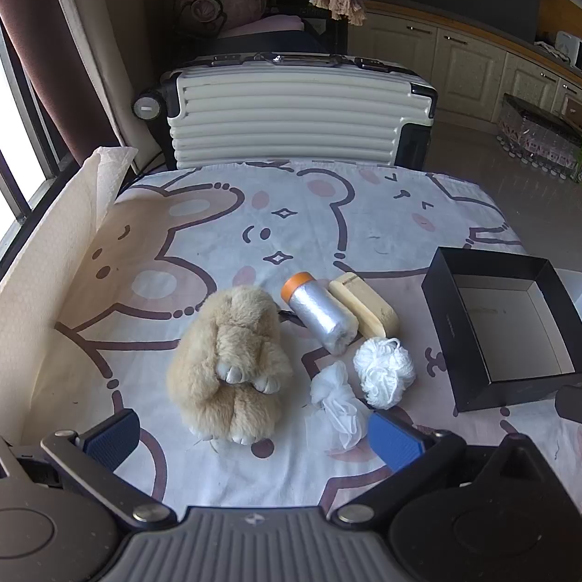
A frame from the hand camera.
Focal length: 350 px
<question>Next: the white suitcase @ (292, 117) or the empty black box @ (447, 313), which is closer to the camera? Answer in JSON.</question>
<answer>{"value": "empty black box"}</answer>
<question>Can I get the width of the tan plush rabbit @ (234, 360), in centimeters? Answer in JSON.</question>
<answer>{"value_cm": 10.8}</answer>
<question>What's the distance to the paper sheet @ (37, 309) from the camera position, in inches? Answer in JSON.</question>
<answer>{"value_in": 13.4}</answer>
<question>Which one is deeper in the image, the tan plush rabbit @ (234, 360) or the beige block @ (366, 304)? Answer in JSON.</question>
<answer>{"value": "beige block"}</answer>
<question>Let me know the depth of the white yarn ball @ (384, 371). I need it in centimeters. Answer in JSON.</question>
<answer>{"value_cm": 30.9}</answer>
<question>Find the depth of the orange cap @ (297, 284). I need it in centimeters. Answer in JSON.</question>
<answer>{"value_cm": 37.6}</answer>
